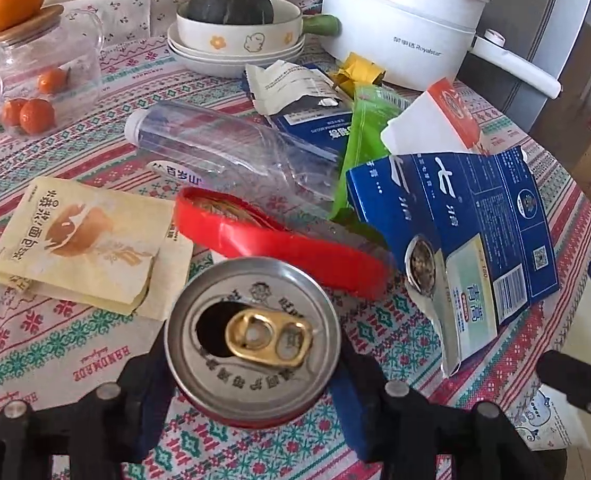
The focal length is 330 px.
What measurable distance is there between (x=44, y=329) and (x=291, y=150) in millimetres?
200

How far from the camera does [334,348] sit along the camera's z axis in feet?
0.281

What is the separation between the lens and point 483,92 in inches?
22.15

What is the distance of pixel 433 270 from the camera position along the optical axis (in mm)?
158

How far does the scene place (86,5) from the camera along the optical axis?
29.8cm

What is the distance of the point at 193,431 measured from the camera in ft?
0.485

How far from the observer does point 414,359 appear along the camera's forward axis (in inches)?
7.62

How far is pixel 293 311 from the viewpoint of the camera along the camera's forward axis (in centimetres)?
9.0

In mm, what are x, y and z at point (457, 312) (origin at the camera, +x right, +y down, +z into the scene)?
(95, 41, 169)

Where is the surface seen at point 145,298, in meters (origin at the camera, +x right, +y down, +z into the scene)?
(-0.093, 0.037, 0.186)

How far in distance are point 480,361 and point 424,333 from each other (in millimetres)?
52

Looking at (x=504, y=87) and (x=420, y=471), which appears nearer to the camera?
(x=420, y=471)

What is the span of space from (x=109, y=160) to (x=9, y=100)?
171 mm

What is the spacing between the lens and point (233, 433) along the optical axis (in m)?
0.152

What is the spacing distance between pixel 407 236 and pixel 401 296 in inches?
3.28

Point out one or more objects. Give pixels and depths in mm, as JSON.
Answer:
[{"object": "can", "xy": [253, 337], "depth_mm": 85}]

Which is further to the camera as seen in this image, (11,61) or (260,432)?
(11,61)

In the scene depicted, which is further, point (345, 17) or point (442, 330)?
point (345, 17)
